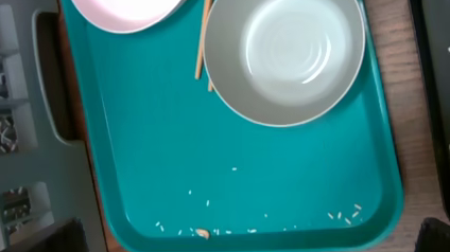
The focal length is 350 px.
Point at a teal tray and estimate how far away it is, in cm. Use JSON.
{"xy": [202, 169], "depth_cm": 33.2}
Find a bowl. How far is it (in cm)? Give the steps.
Location: (287, 28)
Opposite edges: (205, 41), (365, 41)
Apparent size = 365 − 205 = 160 px
Actual size ≈ 11.8 cm
Distance = focal length × actual size / apparent size = 350 × 11.8 / 160 = 25.8 cm
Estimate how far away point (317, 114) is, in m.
0.245
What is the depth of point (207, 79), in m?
0.322
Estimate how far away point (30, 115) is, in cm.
35.3
